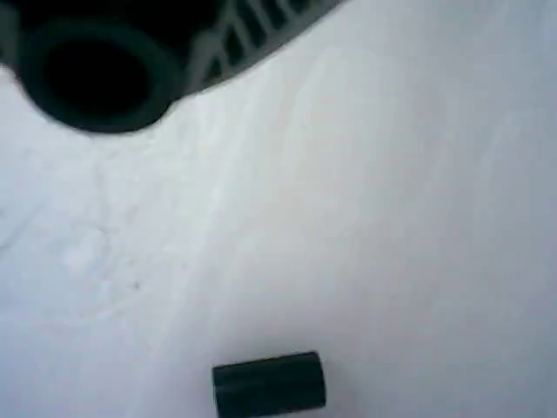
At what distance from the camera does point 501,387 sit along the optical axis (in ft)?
0.946

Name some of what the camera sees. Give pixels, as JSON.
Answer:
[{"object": "carried sleeve", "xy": [98, 77]}]
